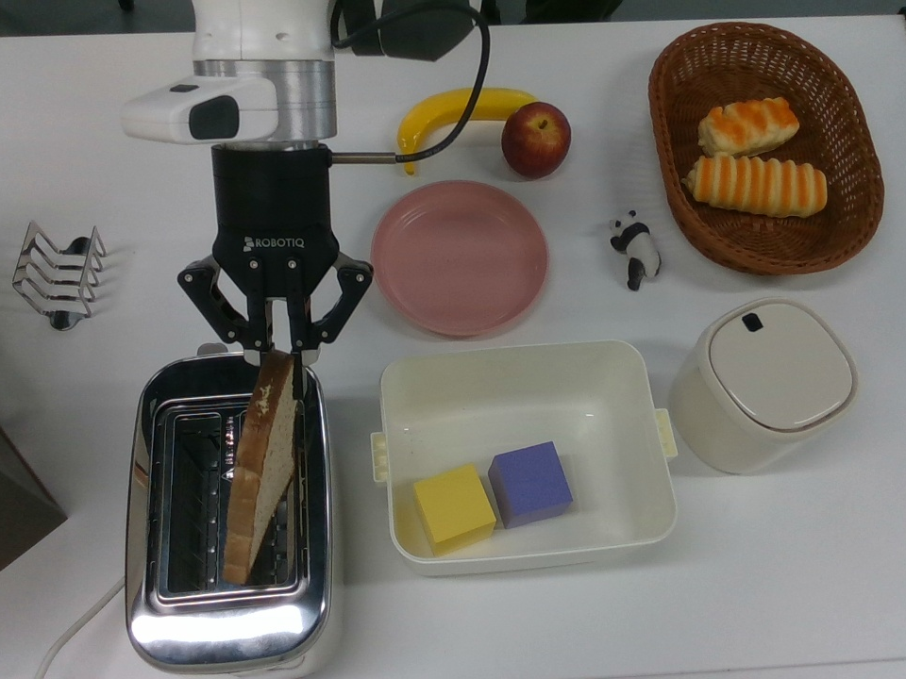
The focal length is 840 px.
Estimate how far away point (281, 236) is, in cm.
55.8
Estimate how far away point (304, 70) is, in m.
0.503
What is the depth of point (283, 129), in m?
0.507
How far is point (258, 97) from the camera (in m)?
0.492
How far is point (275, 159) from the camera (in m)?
0.517
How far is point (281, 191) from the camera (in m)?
0.523
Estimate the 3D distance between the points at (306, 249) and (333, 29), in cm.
15.3
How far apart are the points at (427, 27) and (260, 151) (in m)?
0.139
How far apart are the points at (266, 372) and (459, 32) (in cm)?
27.1
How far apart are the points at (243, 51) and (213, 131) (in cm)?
5.2
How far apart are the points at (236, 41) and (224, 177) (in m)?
0.085
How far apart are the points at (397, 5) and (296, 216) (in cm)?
15.7
